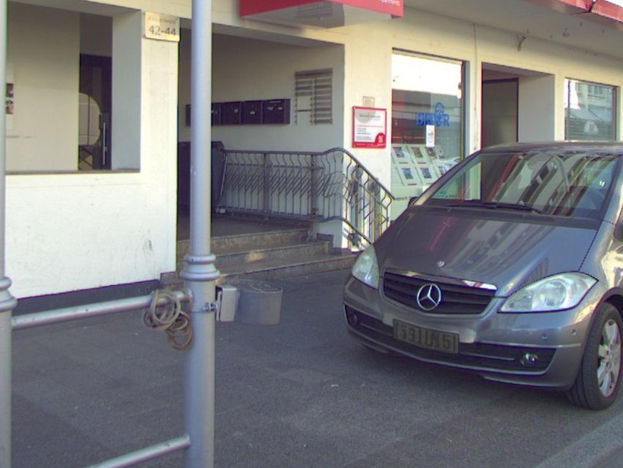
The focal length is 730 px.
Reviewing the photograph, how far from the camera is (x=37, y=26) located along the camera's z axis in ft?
25.9

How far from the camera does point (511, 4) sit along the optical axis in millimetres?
10041

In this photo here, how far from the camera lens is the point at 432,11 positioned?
10254 millimetres

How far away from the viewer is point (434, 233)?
5098 millimetres

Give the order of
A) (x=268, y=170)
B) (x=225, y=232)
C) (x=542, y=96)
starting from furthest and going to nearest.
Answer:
(x=542, y=96), (x=268, y=170), (x=225, y=232)

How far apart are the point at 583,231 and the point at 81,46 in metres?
6.11

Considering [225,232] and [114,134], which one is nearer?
[114,134]

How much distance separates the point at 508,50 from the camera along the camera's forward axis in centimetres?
1196

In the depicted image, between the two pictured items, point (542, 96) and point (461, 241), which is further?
point (542, 96)

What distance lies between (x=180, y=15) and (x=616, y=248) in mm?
4583

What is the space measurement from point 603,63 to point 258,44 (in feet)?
26.5

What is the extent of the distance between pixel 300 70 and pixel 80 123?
2922 millimetres

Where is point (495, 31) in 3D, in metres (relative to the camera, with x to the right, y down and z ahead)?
(2.91, -3.09, 11.65)

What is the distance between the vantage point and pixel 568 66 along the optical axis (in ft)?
44.4

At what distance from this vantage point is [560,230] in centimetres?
475

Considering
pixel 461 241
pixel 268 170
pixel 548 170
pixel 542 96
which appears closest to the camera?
pixel 461 241

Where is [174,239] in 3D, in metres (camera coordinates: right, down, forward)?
(-1.47, 0.06, 7.76)

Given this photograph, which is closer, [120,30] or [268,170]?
[120,30]

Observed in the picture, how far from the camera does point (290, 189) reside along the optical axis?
9754 millimetres

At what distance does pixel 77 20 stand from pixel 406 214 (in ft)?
16.5

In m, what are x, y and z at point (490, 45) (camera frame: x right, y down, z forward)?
(2.80, -2.85, 11.55)

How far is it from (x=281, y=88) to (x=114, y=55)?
3.18 meters

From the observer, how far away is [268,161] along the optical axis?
9741 millimetres
